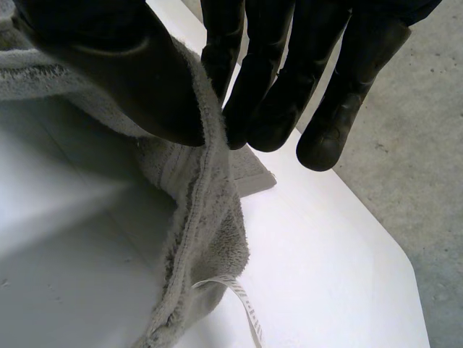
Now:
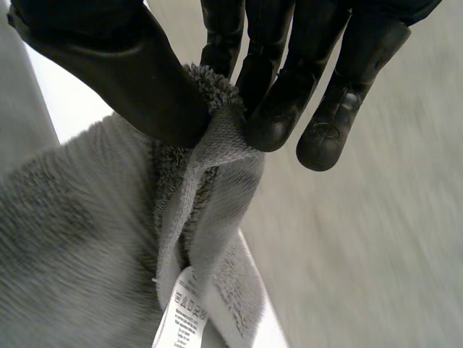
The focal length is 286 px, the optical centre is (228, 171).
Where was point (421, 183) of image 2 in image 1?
out of view
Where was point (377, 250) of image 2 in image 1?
[441, 103]
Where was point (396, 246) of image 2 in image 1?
[460, 92]
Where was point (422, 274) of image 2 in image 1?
out of view
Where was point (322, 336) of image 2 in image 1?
[407, 201]
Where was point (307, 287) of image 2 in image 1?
[380, 163]
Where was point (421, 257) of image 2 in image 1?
out of view
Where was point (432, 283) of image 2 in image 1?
out of view
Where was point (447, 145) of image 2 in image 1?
out of view
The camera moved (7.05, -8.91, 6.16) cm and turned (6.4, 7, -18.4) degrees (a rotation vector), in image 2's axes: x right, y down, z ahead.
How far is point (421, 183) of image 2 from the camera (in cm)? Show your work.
Match in image 1: out of view, so can't triangulate
Depth ≈ 49.0 cm
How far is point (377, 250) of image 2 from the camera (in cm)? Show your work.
Match in image 1: (441, 103)
Lens distortion: small
Without the rotation = (441, 103) rotated by (-6.4, -7, 18.4) degrees = (395, 198)
Parallax in y = 198 - 250 = -52 px
Pixels from centre = 198 - 171 = 27 px
Depth = (focal length × move down - pixels from centre × move ahead) / parallax = (286 × (-8.91) - 27 × 6.16) / (-52) = (-2548.26 - 166.32) / (-52) = -2714.58 / (-52) = 52.2 cm
